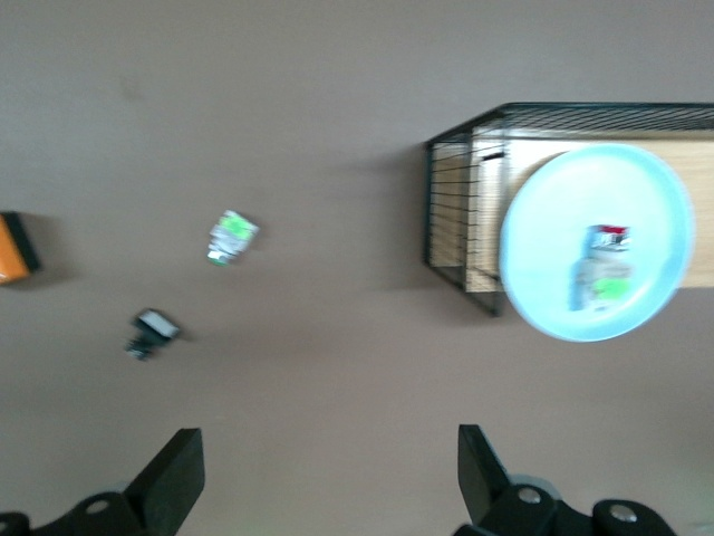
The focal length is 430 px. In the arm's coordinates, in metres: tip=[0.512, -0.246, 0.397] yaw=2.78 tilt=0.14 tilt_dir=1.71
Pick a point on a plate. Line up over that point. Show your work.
Plate: at (546, 245)
Going straight down, the gripper lands at: (331, 255)
Error right in the picture ≈ 0.203 m
Error up in the picture ≈ 0.032 m
Picture right, in the arm's axes = (cos(yaw), sin(yaw)) = (cos(2.78), sin(2.78)) = (-0.935, 0.354)
Picture up, in the arm's axes = (-sin(yaw), cos(yaw)) = (-0.354, -0.935)
Move = error right * picture right + error up * picture up = 0.203 * (-0.935, 0.354) + 0.032 * (-0.354, -0.935) = (-0.201, 0.042) m
Target = tip + move = (0.512, -0.246) + (-0.201, 0.042) = (0.311, -0.204) m
Distance to move = sqrt((-0.201)^2 + 0.042^2) = 0.205 m
Lined up to begin with (within 0.02 m)? 0.205 >= 0.02, so no
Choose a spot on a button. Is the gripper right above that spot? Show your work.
Button: at (610, 288)
Going straight down, the gripper lands at: (331, 255)
Error right in the picture ≈ 0.269 m
Error up in the picture ≈ -0.011 m
Picture right, in the arm's axes = (cos(yaw), sin(yaw)) = (cos(2.78), sin(2.78)) = (-0.935, 0.354)
Picture up, in the arm's axes = (-sin(yaw), cos(yaw)) = (-0.354, -0.935)
Move = error right * picture right + error up * picture up = 0.269 * (-0.935, 0.354) + (-0.011) * (-0.354, -0.935) = (-0.248, 0.106) m
Target = tip + move = (0.512, -0.246) + (-0.248, 0.106) = (0.264, -0.140) m
Distance to move = sqrt((-0.248)^2 + 0.106^2) = 0.270 m
Lined up (within 0.02 m)? 0.270 >= 0.02, so no
